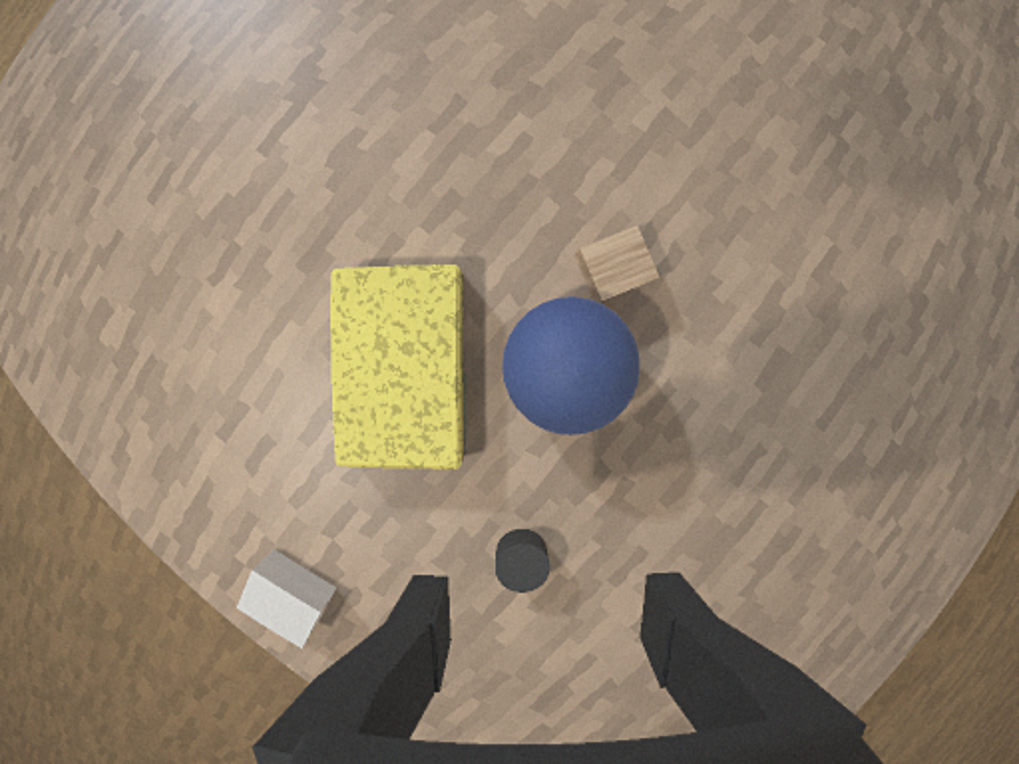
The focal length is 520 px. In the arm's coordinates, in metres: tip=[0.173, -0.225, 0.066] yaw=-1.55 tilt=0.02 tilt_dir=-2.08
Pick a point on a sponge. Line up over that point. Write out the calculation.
Sponge: pixel (399, 367)
Going straight down, the gripper lands at: (528, 485)
Offset right in the picture ≈ -0.066 m
Offset up in the picture ≈ 0.068 m
Picture right, in the arm's axes = (cos(yaw), sin(yaw)) = (cos(-1.55), sin(-1.55)) = (0.021, -1.000)
Picture up, in the arm's axes = (-sin(yaw), cos(yaw)) = (1.000, 0.021)
Move = offset right · picture right + offset up · picture up = -0.066 · (0.021, -1.000) + 0.068 · (1.000, 0.021) = (0.067, 0.067) m
New position = tip + move = (0.173, -0.225) + (0.067, 0.067) = (0.240, -0.158) m
Length of the move = √(0.067² + 0.067²) = 0.095 m
Lined up already (within 0.02 m)? 0.095 ≥ 0.02, so no
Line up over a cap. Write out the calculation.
Cap: pixel (522, 562)
Going straight down, the gripper lands at: (528, 485)
Offset right in the picture ≈ -0.004 m
Offset up in the picture ≈ -0.037 m
Picture right, in the arm's axes = (cos(yaw), sin(yaw)) = (cos(-1.55), sin(-1.55)) = (0.021, -1.000)
Picture up, in the arm's axes = (-sin(yaw), cos(yaw)) = (1.000, 0.021)
Move = offset right · picture right + offset up · picture up = -0.004 · (0.021, -1.000) + (-0.037) · (1.000, 0.021) = (-0.037, 0.003) m
New position = tip + move = (0.173, -0.225) + (-0.037, 0.003) = (0.136, -0.222) m
Length of the move = √((-0.037)² + 0.003²) = 0.037 m
Lined up already (within 0.02 m)? 0.037 ≥ 0.02, so no
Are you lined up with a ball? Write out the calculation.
Ball: pixel (572, 365)
Going straight down, the gripper lands at: (528, 485)
Offset right in the picture ≈ 0.015 m
Offset up in the picture ≈ 0.072 m
Picture right, in the arm's axes = (cos(yaw), sin(yaw)) = (cos(-1.55), sin(-1.55)) = (0.021, -1.000)
Picture up, in the arm's axes = (-sin(yaw), cos(yaw)) = (1.000, 0.021)
Move = offset right · picture right + offset up · picture up = 0.015 · (0.021, -1.000) + 0.072 · (1.000, 0.021) = (0.072, -0.013) m
New position = tip + move = (0.173, -0.225) + (0.072, -0.013) = (0.245, -0.238) m
Length of the move = √(0.072² + (-0.013)²) = 0.073 m
Lined up (within 0.02 m)? 0.073 ≥ 0.02, so no
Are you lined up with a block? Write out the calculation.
Block: pixel (615, 265)
Going straight down, the gripper lands at: (528, 485)
Offset right in the picture ≈ 0.043 m
Offset up in the picture ≈ 0.119 m
Picture right, in the arm's axes = (cos(yaw), sin(yaw)) = (cos(-1.55), sin(-1.55)) = (0.021, -1.000)
Picture up, in the arm's axes = (-sin(yaw), cos(yaw)) = (1.000, 0.021)
Move = offset right · picture right + offset up · picture up = 0.043 · (0.021, -1.000) + 0.119 · (1.000, 0.021) = (0.120, -0.041) m
New position = tip + move = (0.173, -0.225) + (0.120, -0.041) = (0.293, -0.266) m
Length of the move = √(0.120² + (-0.041)²) = 0.127 m
Lined up (within 0.02 m)? 0.127 ≥ 0.02, so no
